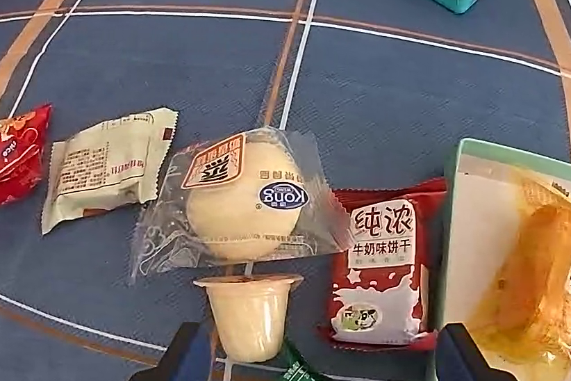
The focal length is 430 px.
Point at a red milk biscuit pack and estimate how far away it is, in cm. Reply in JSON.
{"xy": [381, 272], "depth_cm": 19.8}
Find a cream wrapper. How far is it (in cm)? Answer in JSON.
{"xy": [107, 175], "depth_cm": 22.0}
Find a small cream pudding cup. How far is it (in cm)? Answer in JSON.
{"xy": [251, 315], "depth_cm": 19.1}
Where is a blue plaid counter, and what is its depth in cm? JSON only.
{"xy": [114, 64], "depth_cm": 26.5}
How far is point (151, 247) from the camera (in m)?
0.209
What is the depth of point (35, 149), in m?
0.221
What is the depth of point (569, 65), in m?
0.290
